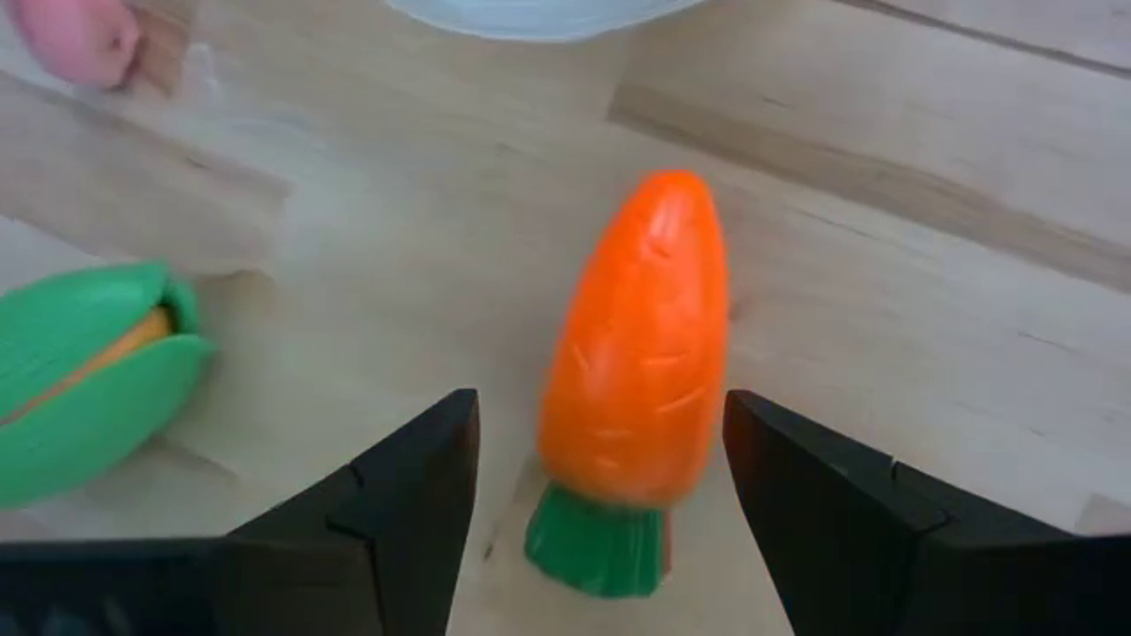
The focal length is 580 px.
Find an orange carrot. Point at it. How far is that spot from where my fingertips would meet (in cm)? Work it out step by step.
Where the fingertips would meet: at (618, 413), depth ≈ 10.9 cm
Orange carrot: at (640, 361), depth ≈ 10.2 cm
Ahead = object depth − fingertip depth = 10.2 − 10.9 = -0.7 cm
Right of the fingertips ≈ 0.3 cm
Down from the fingertips ≈ -1.0 cm
Straight-line distance = √(ahead² + right² + down²) = √((-0.7)² + 0.3² + (-1.0)²) = 1.3 cm
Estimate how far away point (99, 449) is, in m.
0.15
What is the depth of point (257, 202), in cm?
17.0
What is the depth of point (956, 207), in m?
0.13
